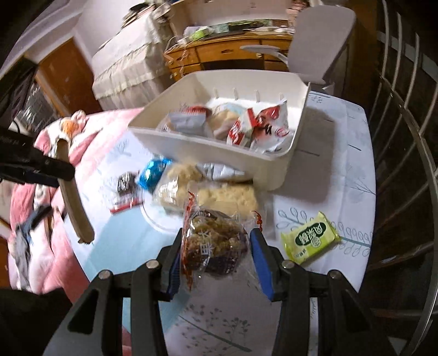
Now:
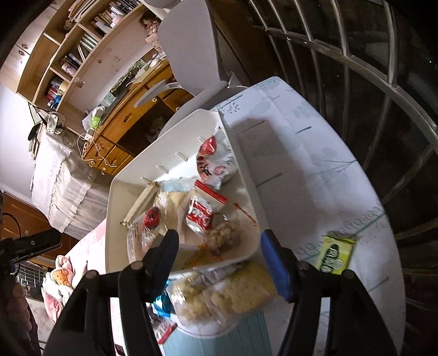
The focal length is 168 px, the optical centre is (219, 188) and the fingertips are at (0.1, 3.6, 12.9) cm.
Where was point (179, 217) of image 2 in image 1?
[222, 127]
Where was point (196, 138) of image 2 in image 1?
[279, 92]
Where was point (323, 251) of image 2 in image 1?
[312, 223]
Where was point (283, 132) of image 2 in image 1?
[339, 136]
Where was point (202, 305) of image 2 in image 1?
[185, 193]
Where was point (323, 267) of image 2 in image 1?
[304, 234]
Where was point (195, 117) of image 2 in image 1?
[289, 78]
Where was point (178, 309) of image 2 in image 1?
[160, 187]
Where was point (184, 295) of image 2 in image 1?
[179, 176]
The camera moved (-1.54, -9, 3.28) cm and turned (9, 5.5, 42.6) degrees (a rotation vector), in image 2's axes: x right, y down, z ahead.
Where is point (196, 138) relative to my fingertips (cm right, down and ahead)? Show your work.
Match in image 1: (279, 92)
Lens distortion: too large to triangulate
Estimated depth: about 32.0 cm
Right of the camera: about -4.5 cm
Down from the camera: about -10.0 cm
Offset = (right, down, depth) - fingertips = (-4.5, -10.0, 32.0) - (0.1, 3.6, 12.9) = (-4.6, -13.6, 19.1) cm
Between the fingers? no
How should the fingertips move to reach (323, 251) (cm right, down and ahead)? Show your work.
Match in image 1: (312, 223)
Lens distortion: too large to triangulate
Estimated depth: about 16.1 cm
Right of the camera: about 12.4 cm
Down from the camera: about 7.4 cm
Offset = (right, down, depth) - fingertips = (12.4, 7.4, 16.1) - (0.1, 3.6, 12.9) = (12.3, 3.8, 3.2) cm
Between the fingers? no
